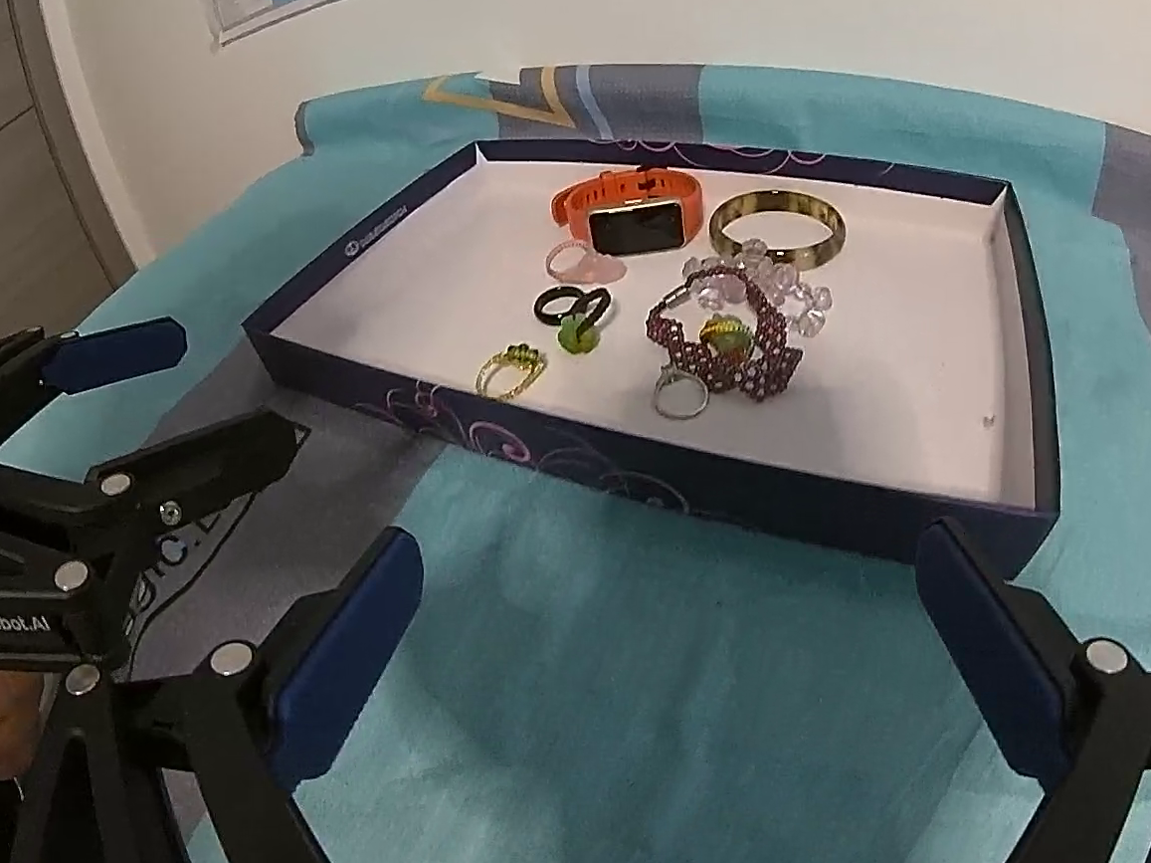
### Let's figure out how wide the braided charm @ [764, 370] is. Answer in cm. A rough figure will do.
Something like 4 cm.

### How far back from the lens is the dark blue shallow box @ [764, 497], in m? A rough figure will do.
The camera is 0.15 m from the dark blue shallow box @ [764, 497].

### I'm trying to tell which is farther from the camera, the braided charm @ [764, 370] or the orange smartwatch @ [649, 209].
Farther: the orange smartwatch

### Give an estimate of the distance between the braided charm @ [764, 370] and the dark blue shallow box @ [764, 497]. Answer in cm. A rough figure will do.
I get 6 cm.

